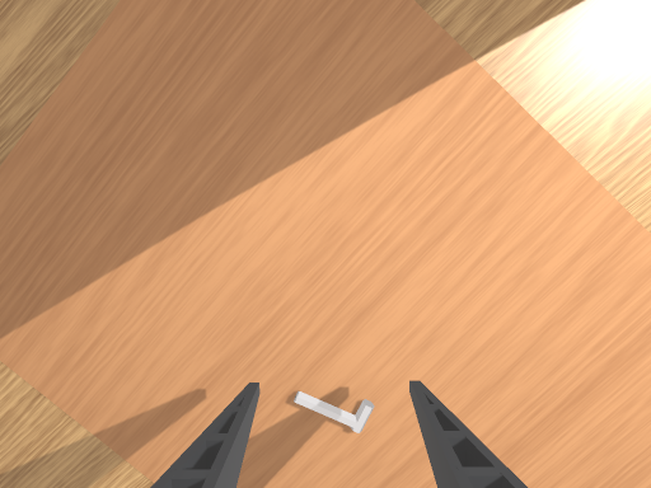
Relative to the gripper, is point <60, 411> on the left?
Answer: Yes.
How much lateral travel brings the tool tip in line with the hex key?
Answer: Right 0.2 cm.
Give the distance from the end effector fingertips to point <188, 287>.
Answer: 9.1 cm.
